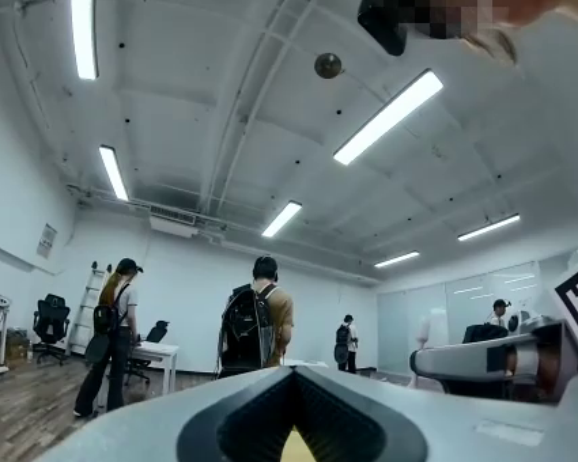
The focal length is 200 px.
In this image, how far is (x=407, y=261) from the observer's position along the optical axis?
17.495ft

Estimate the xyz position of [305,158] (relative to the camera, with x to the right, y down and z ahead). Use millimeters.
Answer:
(247, -1115, 3133)

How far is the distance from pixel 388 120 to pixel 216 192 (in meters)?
3.080

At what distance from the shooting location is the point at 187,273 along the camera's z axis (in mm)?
3874

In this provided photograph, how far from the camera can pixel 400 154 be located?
289.0 cm

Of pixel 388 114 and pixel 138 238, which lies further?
pixel 138 238

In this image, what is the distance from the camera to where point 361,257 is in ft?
17.530

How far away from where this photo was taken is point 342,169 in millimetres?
3287

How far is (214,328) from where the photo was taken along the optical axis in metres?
3.679

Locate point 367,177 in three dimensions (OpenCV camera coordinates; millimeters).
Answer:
(1323, -936, 3402)

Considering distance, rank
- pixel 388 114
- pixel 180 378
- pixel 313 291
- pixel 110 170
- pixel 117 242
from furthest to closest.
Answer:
pixel 313 291
pixel 117 242
pixel 180 378
pixel 110 170
pixel 388 114

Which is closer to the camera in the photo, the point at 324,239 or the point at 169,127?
the point at 169,127

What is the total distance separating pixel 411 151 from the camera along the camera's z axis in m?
2.807

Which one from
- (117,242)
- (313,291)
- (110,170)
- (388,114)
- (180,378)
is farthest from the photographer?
(313,291)

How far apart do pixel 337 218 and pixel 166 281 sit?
12.612 feet

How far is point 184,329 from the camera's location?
3.407 meters

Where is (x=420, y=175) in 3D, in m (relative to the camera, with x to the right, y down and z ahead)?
(2.222, -1.006, 3.205)

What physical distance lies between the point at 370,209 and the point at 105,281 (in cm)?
545.4

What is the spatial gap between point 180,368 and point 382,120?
4.825m

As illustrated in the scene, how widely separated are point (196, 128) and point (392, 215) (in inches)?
156.77

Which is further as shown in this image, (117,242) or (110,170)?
(117,242)

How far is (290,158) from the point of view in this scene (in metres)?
3.139

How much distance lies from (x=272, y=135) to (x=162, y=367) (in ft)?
14.337
